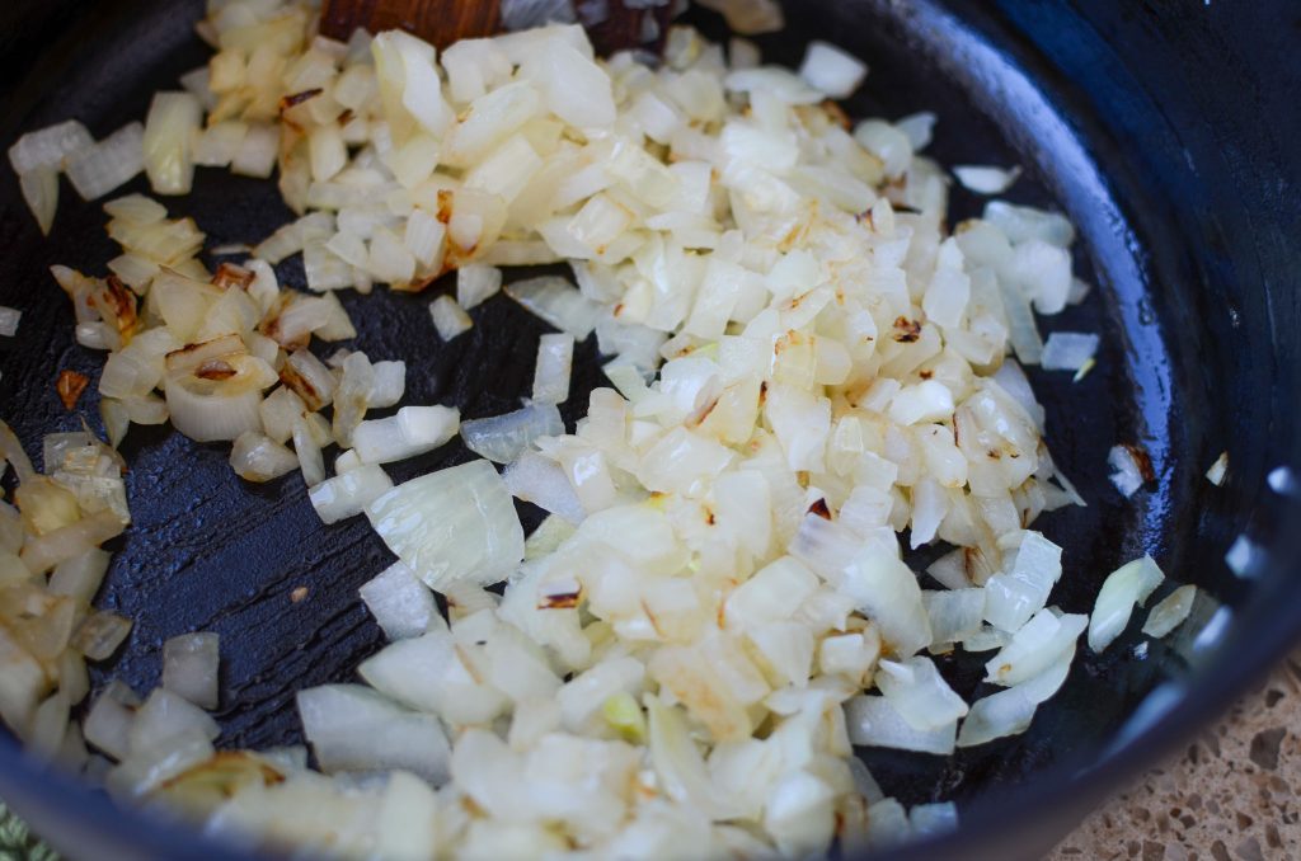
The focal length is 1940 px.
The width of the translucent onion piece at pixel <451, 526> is 1.8 centimetres.
